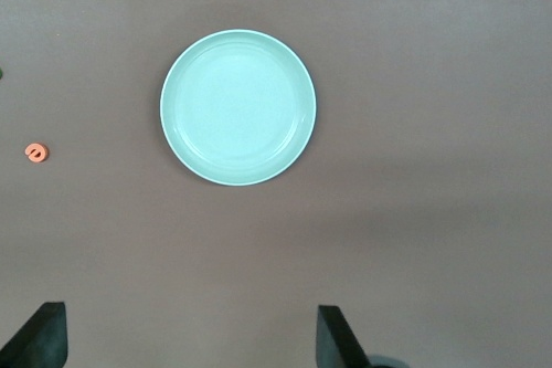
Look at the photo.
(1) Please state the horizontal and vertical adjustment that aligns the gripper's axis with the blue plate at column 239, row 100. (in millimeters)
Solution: Right: 35 mm and up: 91 mm
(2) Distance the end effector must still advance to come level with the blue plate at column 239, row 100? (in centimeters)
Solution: 40.7 cm
